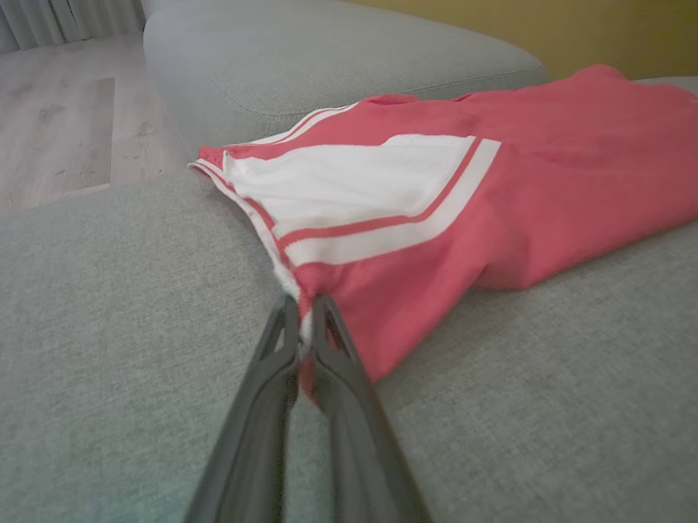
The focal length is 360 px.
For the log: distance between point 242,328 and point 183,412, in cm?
About 3.5 cm apart.
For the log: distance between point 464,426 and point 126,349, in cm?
About 11.4 cm apart.
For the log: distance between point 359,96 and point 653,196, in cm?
About 34.7 cm apart.
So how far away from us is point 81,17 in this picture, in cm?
Around 243.7 cm.
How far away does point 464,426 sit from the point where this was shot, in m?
It's 0.102 m away.
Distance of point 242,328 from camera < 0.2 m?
Yes.
